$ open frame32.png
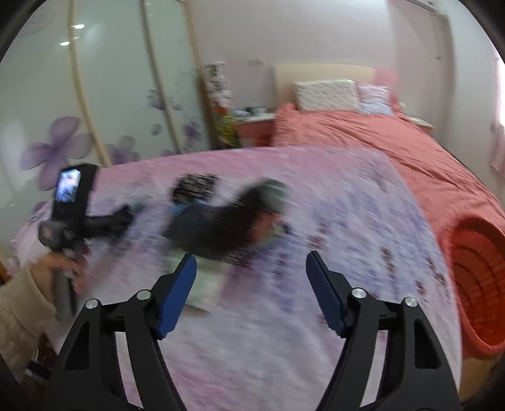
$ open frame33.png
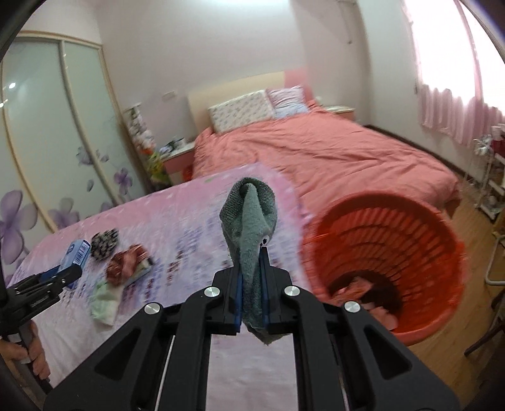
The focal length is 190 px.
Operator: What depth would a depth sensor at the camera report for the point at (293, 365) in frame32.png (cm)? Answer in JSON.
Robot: {"value_cm": 12.8}
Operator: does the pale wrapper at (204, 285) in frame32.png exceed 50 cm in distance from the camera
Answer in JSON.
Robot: {"value": false}
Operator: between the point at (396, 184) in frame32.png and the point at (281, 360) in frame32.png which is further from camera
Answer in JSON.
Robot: {"value": "point at (396, 184) in frame32.png"}
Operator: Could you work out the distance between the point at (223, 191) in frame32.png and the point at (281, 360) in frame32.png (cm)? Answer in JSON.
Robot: {"value_cm": 28.1}
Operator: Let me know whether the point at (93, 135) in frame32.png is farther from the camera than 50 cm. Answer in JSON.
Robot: {"value": true}
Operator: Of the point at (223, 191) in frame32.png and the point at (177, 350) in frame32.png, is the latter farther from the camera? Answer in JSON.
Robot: {"value": false}
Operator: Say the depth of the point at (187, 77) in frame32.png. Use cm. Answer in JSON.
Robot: {"value_cm": 167.3}
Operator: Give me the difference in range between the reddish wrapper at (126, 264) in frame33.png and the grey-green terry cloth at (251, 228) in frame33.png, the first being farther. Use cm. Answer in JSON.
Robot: {"value_cm": 13.0}
